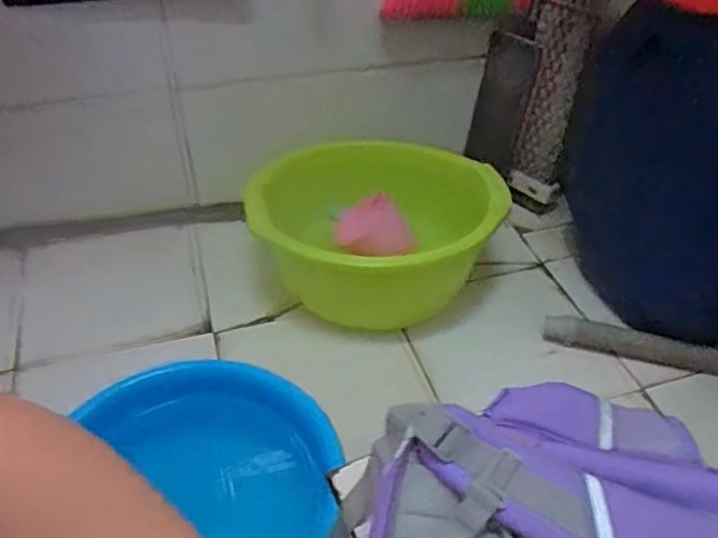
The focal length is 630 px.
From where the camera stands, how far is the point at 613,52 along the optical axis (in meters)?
1.004

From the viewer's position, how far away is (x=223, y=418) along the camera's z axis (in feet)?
2.581

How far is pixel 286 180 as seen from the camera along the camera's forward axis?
115.9cm

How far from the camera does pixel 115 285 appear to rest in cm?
111.8

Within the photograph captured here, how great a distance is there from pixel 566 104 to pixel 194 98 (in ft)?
2.195

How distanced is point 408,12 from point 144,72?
18.30 inches

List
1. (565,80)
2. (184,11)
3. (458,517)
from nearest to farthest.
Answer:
1. (458,517)
2. (184,11)
3. (565,80)

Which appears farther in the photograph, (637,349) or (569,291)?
(569,291)

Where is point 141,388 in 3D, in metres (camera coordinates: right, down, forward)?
(-0.269, 0.148, 0.776)

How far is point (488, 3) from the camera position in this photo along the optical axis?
44.38 inches

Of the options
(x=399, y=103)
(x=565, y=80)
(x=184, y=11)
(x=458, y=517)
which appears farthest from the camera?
(x=399, y=103)

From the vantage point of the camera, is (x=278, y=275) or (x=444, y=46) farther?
(x=444, y=46)

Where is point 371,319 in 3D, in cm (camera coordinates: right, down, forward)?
(2.1, 8.2, 102.9)

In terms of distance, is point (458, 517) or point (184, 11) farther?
point (184, 11)

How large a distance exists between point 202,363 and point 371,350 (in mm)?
310

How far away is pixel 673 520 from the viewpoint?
447 mm

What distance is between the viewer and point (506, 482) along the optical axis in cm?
44.8

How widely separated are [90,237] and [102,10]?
17.54 inches

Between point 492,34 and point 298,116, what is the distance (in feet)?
1.357

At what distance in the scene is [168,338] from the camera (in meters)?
1.008

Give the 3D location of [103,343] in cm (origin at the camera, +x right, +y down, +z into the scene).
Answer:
(-40.8, 12.0, 100.4)

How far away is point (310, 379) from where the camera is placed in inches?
39.78

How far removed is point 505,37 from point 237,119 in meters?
0.535
